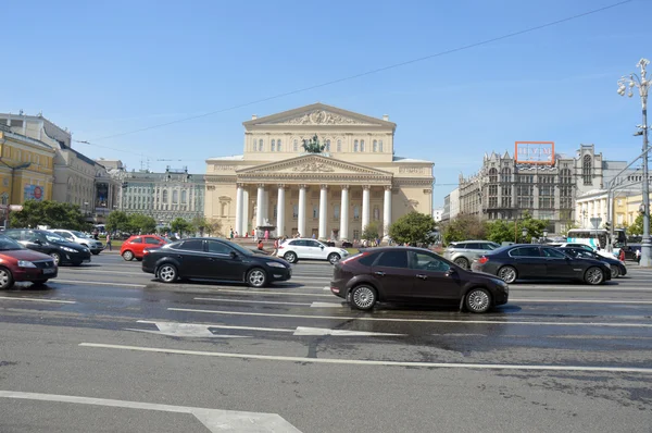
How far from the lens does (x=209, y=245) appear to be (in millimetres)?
16266

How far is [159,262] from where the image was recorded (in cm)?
1616

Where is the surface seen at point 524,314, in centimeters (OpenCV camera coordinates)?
(437, 217, 1162)

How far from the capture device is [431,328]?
9.73 m

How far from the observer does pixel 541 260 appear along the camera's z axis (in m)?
19.1

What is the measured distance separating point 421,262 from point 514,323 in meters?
2.29

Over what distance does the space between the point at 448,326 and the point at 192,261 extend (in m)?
8.79

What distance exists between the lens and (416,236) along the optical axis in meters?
58.2

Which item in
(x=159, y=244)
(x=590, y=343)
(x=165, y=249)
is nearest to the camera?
(x=590, y=343)

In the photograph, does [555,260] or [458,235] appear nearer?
[555,260]

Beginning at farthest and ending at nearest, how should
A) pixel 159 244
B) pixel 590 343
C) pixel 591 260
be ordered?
pixel 159 244 → pixel 591 260 → pixel 590 343

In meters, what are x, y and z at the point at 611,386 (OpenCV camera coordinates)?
(3.34, 1.99, 6.17)

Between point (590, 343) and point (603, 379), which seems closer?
point (603, 379)

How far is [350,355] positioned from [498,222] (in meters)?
59.2

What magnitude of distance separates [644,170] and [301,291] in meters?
25.5

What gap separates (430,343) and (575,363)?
6.93 ft

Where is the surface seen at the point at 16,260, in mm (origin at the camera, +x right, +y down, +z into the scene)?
(-8027, 1143, 13695)

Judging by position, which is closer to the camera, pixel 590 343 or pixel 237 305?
pixel 590 343

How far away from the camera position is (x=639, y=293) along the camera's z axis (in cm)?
1680

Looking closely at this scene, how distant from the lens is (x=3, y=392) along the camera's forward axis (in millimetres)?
5500

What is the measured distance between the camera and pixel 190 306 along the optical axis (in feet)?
38.8

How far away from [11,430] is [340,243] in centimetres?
6600

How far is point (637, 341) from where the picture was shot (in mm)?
8938
